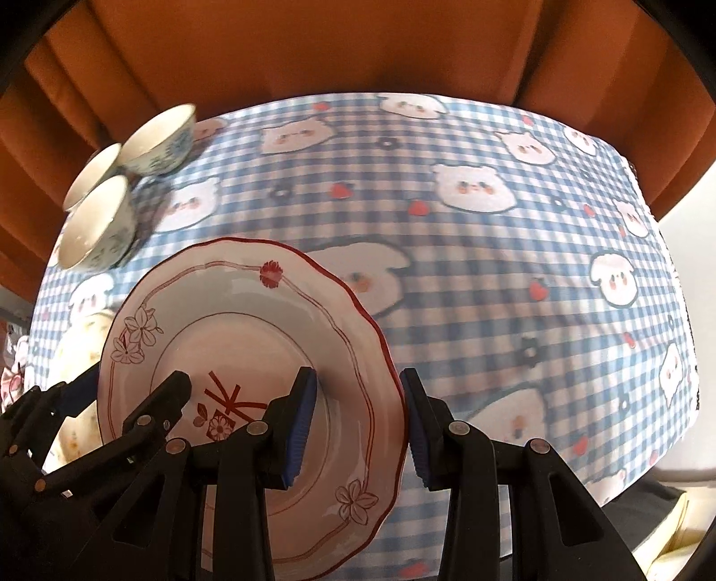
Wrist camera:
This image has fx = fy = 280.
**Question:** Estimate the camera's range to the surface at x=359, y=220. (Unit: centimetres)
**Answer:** 24.7 cm.

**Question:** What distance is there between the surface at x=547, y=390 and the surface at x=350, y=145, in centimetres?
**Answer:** I'd say 33.3 cm.

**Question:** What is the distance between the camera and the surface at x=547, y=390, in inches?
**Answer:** It's 7.4 in away.

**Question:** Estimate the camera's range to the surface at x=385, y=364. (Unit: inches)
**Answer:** The depth is 4.0 in.

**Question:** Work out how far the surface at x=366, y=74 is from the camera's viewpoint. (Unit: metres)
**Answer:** Maybe 0.304 m.

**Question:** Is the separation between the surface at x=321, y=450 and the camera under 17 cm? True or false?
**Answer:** true

